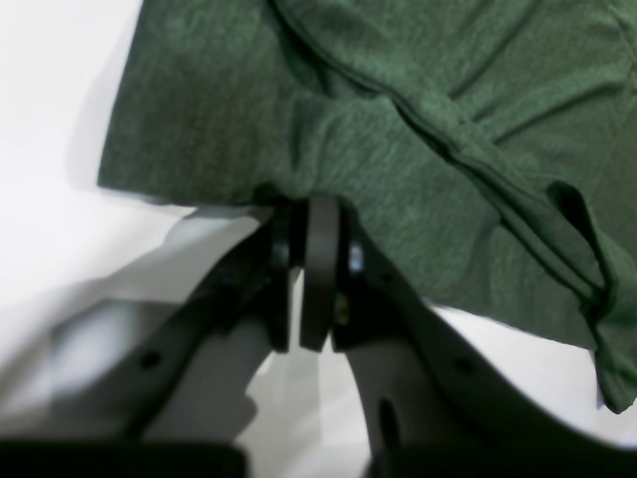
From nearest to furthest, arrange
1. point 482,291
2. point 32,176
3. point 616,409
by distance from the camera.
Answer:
point 32,176, point 482,291, point 616,409

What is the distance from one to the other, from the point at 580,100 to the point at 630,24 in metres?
0.09

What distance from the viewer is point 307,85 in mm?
124

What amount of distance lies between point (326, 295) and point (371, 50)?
98 millimetres

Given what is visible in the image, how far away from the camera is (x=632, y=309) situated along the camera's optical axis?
27.5 cm

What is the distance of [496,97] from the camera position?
0.18 metres

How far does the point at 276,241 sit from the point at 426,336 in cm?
4.3

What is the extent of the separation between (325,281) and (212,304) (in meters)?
0.03

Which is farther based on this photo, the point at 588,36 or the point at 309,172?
the point at 588,36

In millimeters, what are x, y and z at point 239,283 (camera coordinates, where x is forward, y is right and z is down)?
(82, -18, 10)

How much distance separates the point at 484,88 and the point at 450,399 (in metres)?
0.17

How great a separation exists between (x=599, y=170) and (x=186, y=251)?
282 millimetres

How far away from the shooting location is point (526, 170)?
0.20 metres

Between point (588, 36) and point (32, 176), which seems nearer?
point (32, 176)

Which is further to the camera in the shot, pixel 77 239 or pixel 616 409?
pixel 616 409

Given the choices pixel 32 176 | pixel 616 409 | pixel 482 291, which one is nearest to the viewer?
pixel 32 176

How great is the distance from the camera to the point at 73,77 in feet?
0.31

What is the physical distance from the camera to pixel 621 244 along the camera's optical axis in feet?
0.95

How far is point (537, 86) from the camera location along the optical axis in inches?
7.91

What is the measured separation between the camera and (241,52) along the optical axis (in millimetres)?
109

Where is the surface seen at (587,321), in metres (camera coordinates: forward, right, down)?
(0.270, 0.201, 0.062)

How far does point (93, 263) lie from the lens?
0.10m

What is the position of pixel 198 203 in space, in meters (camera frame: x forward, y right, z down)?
(0.109, -0.036, -0.011)
